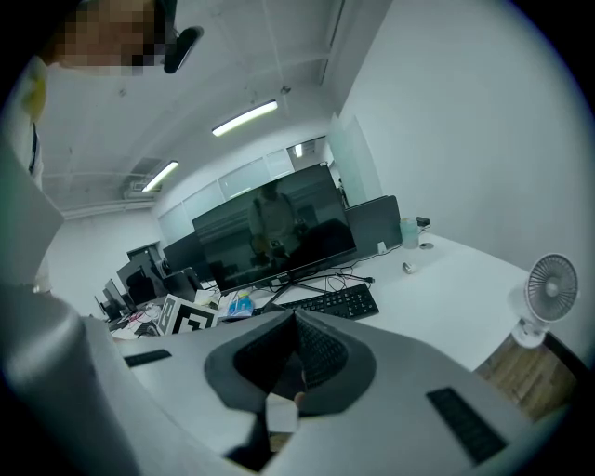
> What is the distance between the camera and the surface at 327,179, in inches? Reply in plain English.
The estimated depth of the surface at 327,179 from the camera is 19.1 inches.
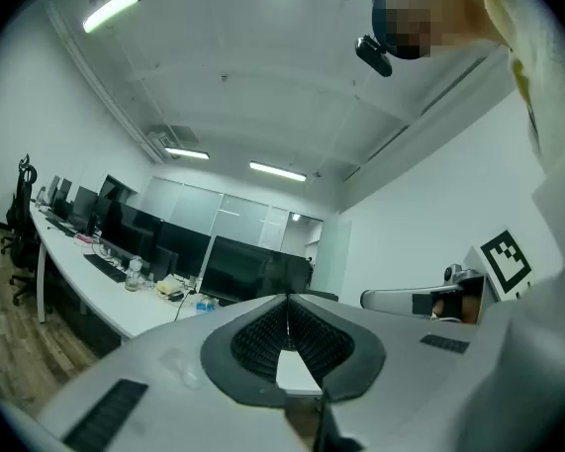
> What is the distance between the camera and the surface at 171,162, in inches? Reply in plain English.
The estimated depth of the surface at 171,162 from the camera is 133.8 inches.
